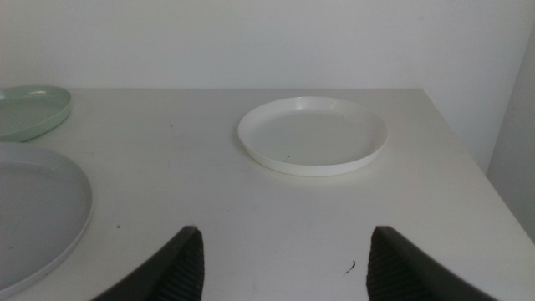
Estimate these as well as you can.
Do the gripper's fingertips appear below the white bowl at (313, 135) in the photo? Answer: Yes.
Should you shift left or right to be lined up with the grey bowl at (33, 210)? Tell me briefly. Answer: Easy: left.
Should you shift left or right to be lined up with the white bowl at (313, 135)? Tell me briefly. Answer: Easy: right.
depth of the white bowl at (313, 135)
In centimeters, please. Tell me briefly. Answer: The camera is 48.8 centimeters from the white bowl at (313, 135).
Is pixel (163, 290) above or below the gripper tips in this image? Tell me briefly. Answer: Pixel (163, 290) appears below the gripper tips in the image.
